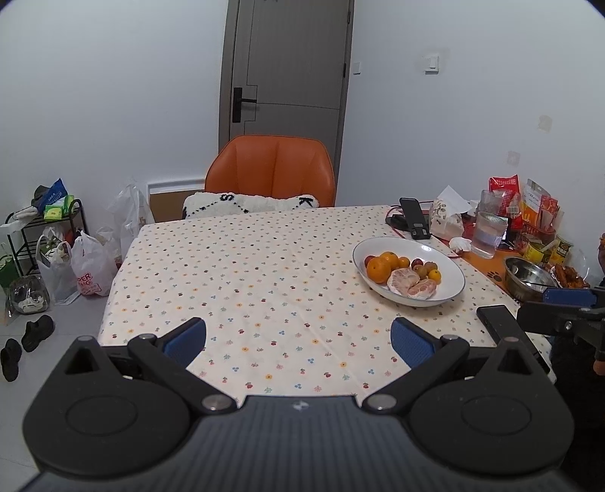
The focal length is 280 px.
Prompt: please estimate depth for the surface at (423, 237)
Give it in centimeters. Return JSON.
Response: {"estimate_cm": 66.1}

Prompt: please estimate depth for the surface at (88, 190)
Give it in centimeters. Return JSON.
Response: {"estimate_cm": 148.2}

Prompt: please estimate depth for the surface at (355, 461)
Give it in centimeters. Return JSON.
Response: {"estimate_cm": 4.1}

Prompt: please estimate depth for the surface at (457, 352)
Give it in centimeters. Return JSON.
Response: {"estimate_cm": 7.9}

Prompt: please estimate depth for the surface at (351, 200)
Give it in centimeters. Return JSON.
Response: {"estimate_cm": 198.2}

